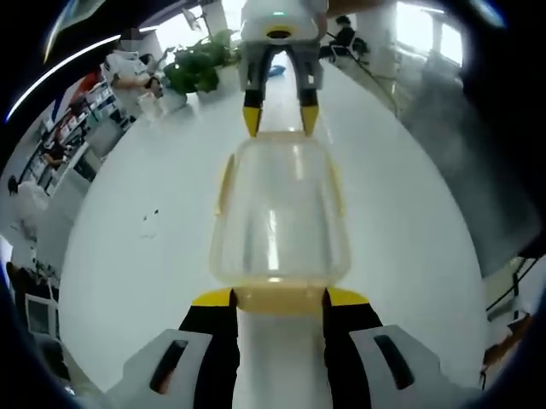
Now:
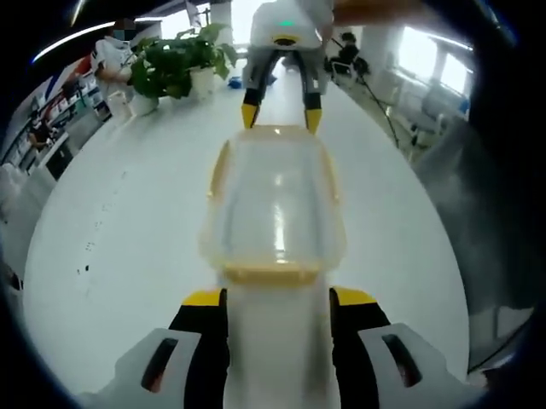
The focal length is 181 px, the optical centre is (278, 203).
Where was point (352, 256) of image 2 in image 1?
[354, 166]
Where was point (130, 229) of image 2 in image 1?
[197, 174]
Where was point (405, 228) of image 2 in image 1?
[391, 153]
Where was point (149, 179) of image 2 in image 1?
[205, 144]
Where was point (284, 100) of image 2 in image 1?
[294, 85]
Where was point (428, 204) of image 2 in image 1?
[411, 141]
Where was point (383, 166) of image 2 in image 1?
[373, 119]
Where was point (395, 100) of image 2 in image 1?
[396, 75]
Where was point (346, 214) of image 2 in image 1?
[347, 145]
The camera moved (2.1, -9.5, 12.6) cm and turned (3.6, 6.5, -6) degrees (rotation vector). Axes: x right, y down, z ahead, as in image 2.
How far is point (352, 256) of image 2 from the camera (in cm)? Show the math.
Same point in image 1: (354, 166)
Lens distortion: too large to triangulate
Depth ≈ 18.9 cm
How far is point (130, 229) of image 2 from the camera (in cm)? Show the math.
Same point in image 1: (197, 174)
Lens distortion: too large to triangulate
Depth ≈ 19.8 cm
